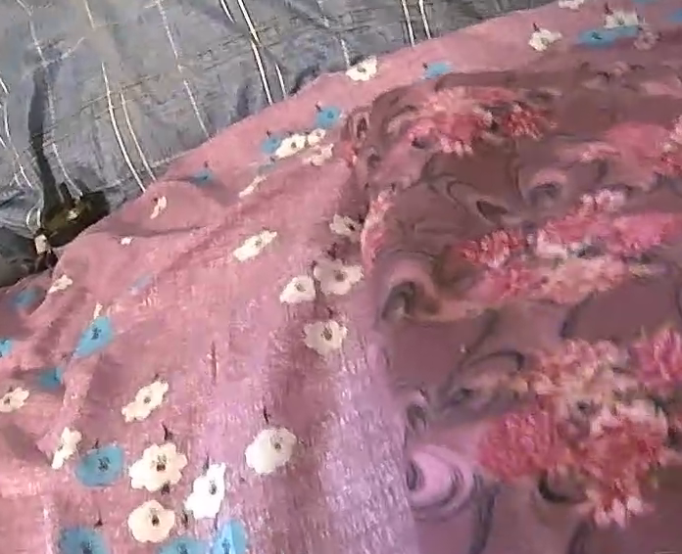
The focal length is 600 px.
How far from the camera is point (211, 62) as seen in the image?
589 mm

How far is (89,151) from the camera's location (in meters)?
0.652

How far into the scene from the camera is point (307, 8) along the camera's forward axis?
550mm

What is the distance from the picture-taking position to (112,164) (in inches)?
25.55

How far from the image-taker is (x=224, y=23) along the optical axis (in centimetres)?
57.4

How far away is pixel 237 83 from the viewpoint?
588mm

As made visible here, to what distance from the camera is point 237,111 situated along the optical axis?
596 millimetres

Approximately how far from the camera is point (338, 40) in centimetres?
55.2

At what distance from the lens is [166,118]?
61.8cm
